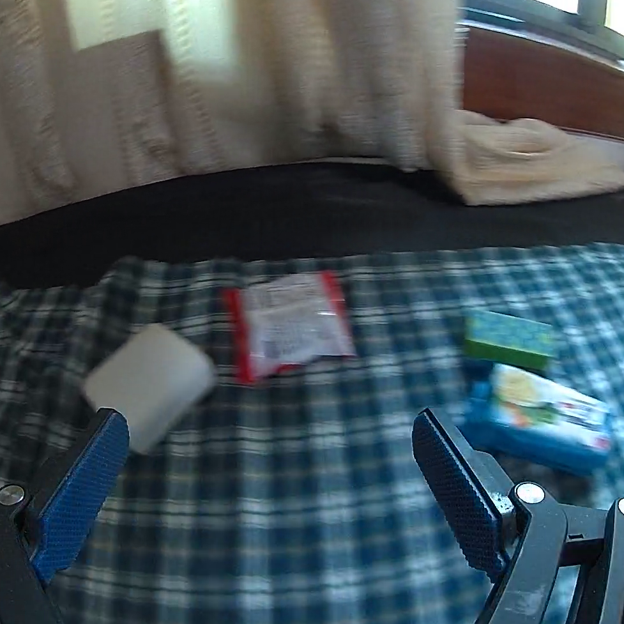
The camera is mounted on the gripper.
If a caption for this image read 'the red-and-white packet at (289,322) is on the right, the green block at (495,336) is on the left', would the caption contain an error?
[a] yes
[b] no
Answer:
a
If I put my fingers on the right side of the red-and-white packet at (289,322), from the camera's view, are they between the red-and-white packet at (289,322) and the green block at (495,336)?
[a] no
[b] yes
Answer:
b
